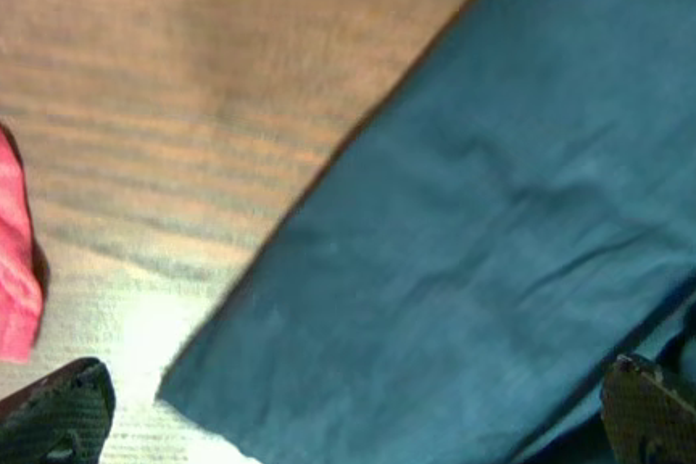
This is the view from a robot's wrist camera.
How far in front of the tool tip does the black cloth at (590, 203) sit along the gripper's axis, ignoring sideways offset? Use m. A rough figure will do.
~0.16m
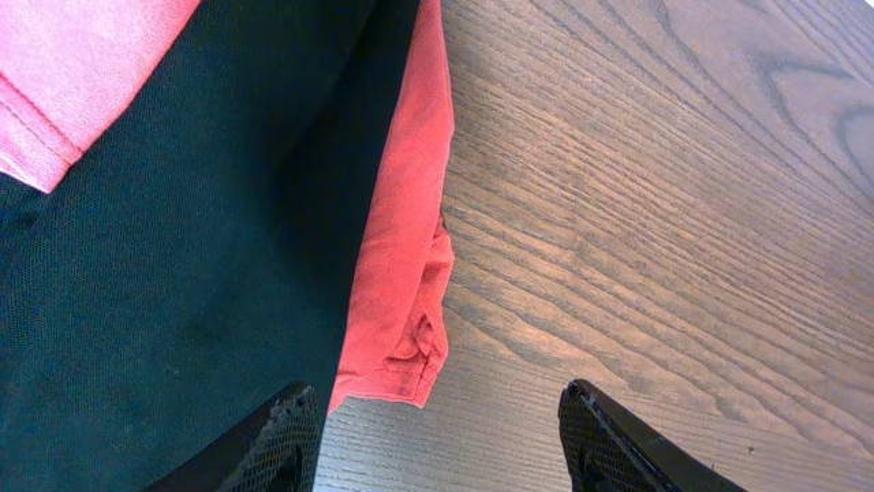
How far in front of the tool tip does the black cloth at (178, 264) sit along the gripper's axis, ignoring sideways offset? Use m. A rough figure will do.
~0.08m
